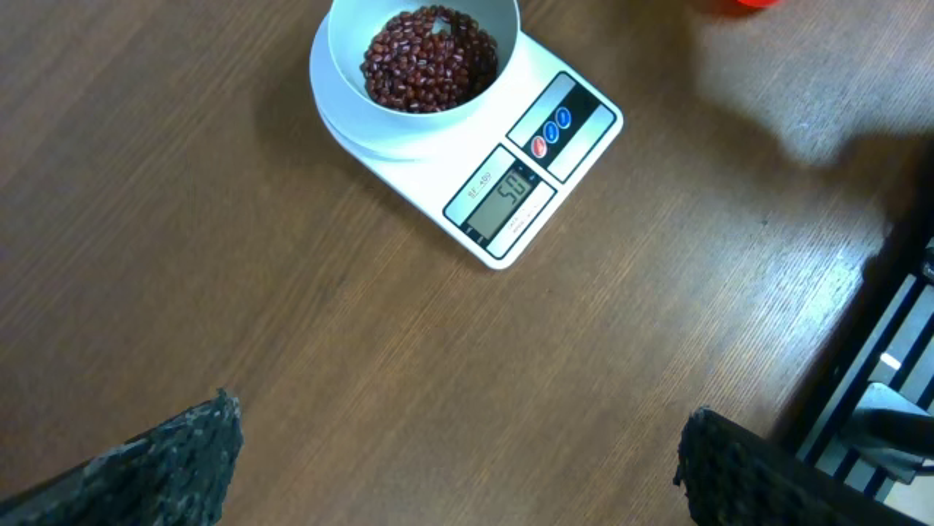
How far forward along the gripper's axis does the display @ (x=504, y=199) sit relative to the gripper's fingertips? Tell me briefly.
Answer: Looks like 258 mm.
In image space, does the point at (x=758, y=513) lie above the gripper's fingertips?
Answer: No.
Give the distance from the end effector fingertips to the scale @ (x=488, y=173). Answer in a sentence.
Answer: It measures 268 mm.
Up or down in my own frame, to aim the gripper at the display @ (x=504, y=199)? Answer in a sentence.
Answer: Move the gripper down.
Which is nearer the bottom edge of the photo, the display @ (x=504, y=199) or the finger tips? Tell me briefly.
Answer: The finger tips are closer to the bottom edge than the display @ (x=504, y=199).
